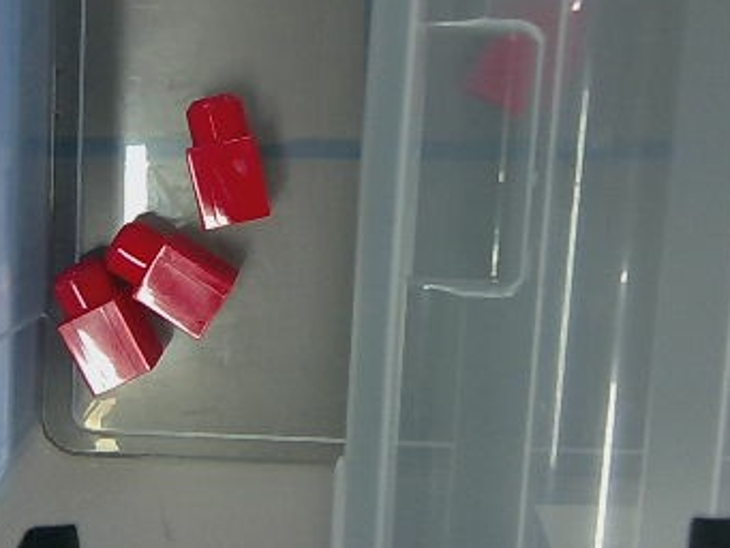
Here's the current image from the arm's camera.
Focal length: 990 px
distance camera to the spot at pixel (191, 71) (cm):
45
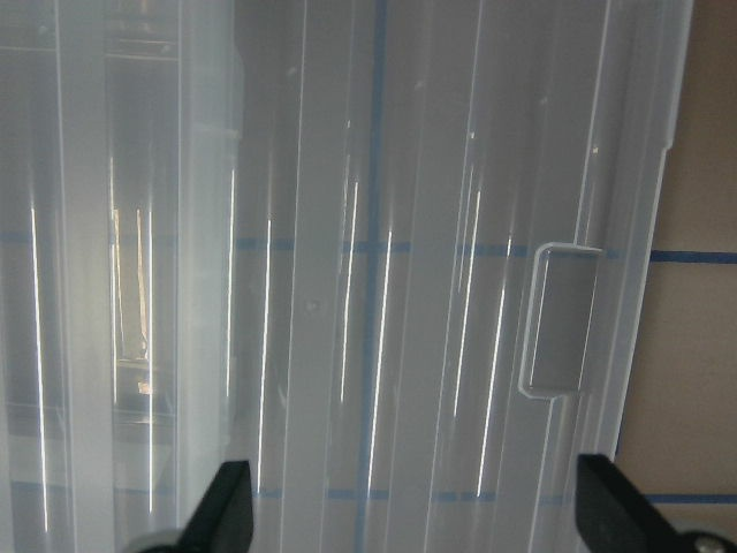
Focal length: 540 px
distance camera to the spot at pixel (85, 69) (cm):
40
